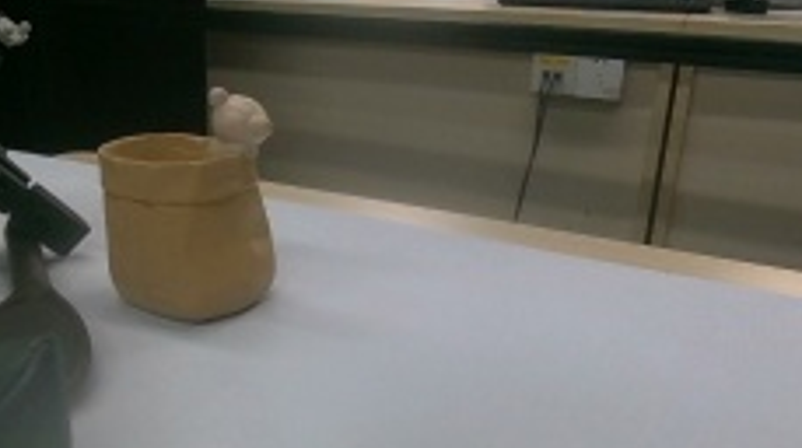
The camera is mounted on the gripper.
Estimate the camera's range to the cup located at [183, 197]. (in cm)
Looks like 34.8 cm.
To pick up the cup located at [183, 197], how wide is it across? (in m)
Roughly 0.076 m.
